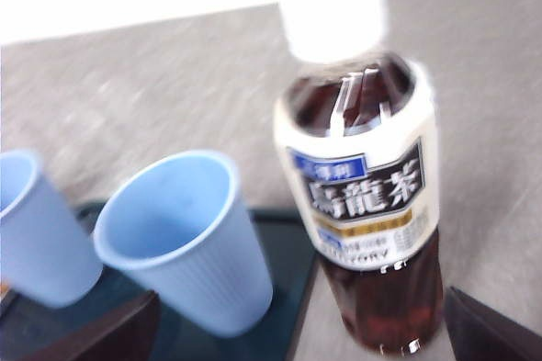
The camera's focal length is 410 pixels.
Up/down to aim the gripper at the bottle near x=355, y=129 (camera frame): Up
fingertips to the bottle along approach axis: 3.3 cm
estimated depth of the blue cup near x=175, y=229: 27.3 cm
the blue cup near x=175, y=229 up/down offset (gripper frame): 4.3 cm down
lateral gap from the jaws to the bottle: 1.7 cm right
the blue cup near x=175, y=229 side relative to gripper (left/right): Left
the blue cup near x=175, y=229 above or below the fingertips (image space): Above
